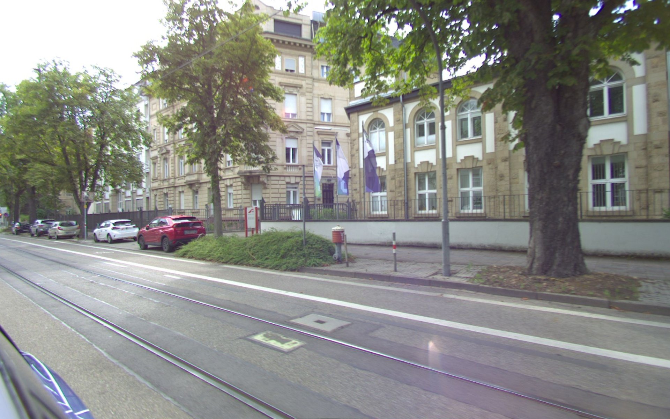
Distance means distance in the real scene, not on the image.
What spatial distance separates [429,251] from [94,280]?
9.82 m

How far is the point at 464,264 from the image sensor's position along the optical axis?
29.2 ft

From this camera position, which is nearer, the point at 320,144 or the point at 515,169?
the point at 515,169

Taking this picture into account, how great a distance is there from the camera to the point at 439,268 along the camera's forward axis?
8.62 metres

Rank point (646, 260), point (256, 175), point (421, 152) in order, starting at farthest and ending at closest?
point (256, 175) → point (421, 152) → point (646, 260)

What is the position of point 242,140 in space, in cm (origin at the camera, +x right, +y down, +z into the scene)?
(-357, -272, 1428)

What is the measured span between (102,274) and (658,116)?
65.0 feet

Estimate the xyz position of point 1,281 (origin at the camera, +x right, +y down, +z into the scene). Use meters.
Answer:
(-8.64, 1.87, 9.16)

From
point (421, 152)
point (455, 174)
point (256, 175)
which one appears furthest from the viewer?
point (256, 175)

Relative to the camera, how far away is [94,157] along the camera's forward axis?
2359 centimetres

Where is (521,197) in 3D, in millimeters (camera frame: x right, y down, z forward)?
(8897, -479, 16129)

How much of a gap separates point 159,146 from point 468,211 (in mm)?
35691

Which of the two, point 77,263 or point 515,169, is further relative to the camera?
point 515,169

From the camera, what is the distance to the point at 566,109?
653 centimetres

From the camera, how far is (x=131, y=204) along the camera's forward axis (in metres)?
45.9

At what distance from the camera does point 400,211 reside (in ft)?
66.0

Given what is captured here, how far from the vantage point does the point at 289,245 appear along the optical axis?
10.7 meters

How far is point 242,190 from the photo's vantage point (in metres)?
29.9

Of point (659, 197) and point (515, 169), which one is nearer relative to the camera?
point (659, 197)

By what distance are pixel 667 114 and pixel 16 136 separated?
34.2 meters

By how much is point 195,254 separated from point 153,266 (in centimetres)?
210

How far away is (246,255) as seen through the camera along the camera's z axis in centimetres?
1203

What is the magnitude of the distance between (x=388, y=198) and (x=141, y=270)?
45.5 ft
